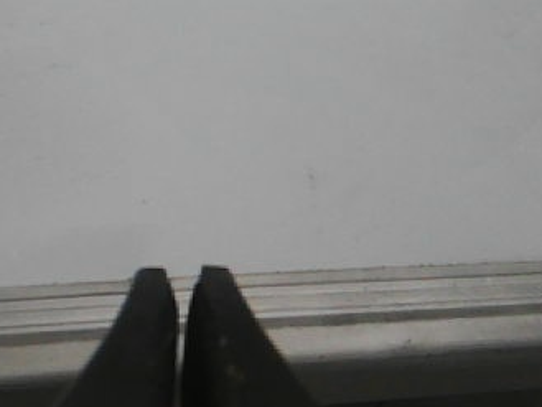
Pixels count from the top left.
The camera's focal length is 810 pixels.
> Which is the closer of the two, pixel [30, 157] or pixel [470, 20]?
pixel [30, 157]
> closest to cam between pixel [205, 392] and pixel [177, 182]?
pixel [205, 392]
> Checking: how far is pixel [101, 371] from my camera right now? Round it.
about 9 cm
> Roughly how far is pixel [30, 157] from pixel [523, 45] in the actual scene? Round it.
about 11 cm
> How far off is pixel [470, 119] from whoever took this picture? Round it.
about 18 cm
> Estimate the distance between the camera and pixel [523, 45]. Round it.
about 19 cm
> Distance from pixel [470, 20] to pixel [101, 371]? Round it.
about 13 cm
